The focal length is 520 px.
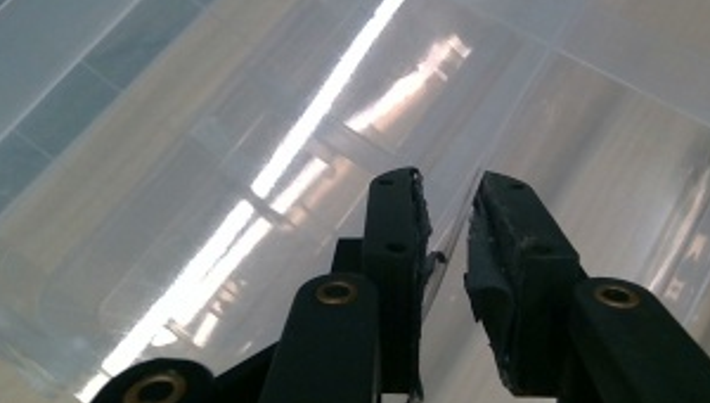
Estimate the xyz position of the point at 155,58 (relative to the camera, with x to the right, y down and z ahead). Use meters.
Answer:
(-0.137, -0.099, 0.366)

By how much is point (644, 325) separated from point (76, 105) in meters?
0.38

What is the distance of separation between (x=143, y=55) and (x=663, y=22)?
0.36 metres

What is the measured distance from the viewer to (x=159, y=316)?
0.30 meters

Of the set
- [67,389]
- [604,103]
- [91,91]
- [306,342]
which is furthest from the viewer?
[91,91]

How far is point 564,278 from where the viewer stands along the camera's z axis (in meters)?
0.07

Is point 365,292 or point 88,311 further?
point 88,311

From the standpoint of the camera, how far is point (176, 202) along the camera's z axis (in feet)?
1.07

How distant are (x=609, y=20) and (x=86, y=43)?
362 millimetres

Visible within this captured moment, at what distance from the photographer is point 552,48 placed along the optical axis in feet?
1.11

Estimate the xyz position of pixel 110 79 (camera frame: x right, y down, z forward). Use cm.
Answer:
(-16.5, -8.3, 36.3)

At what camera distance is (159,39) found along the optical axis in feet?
1.22

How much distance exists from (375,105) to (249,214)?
10.5 cm

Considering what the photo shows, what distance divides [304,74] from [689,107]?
252 mm

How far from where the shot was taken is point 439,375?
0.904 feet

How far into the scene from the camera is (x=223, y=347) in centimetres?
28.2

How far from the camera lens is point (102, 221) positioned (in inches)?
13.01

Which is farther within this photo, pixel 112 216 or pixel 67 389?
pixel 112 216

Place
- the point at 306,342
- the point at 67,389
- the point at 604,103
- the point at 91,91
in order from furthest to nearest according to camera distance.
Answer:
the point at 91,91
the point at 604,103
the point at 67,389
the point at 306,342

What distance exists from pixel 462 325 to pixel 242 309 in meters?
0.12

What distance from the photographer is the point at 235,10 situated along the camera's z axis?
37.3 centimetres

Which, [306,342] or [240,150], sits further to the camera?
[240,150]

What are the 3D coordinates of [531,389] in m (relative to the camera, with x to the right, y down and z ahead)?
(0.028, 0.030, 0.080)
